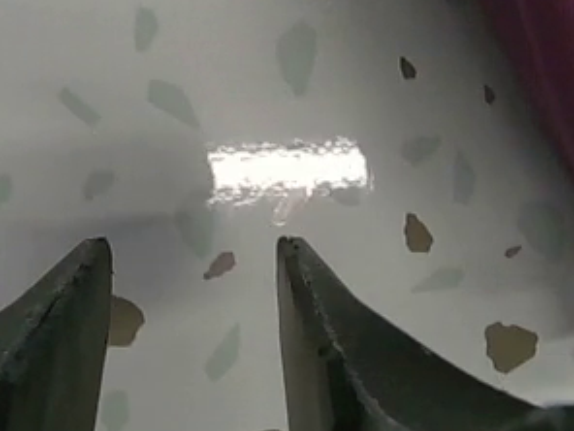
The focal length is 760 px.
[INFO] camera-to-pixel (90, 336) distance: 12.2 centimetres
[INFO] pixel (322, 20) z distance from camera: 17.4 centimetres
[INFO] 3D distance between pixel (194, 111) and pixel (90, 336): 6.5 centimetres
[INFO] pixel (255, 181) z distance from camera: 18.1 centimetres
[INFO] farther from viewpoint pixel (460, 210) vs pixel (194, 111): pixel (460, 210)
[INFO] deeper of pixel (245, 230) and pixel (499, 239): pixel (499, 239)
[INFO] line length pixel (245, 230) to pixel (499, 239): 7.3 centimetres
